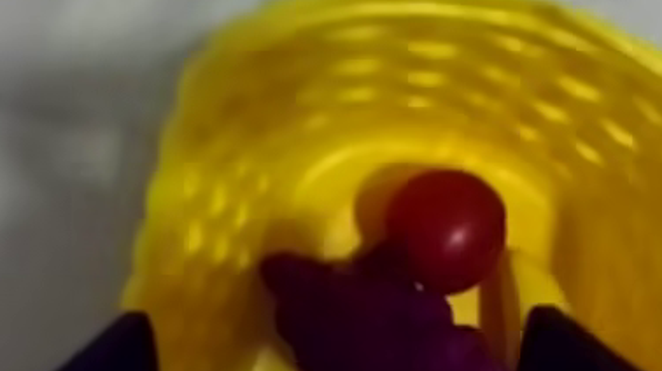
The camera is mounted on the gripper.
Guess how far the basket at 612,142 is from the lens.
Around 9.4 in.
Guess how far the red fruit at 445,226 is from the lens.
Around 10.3 in.
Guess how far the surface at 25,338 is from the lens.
Around 11.2 in.
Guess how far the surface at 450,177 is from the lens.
Around 10.6 in.
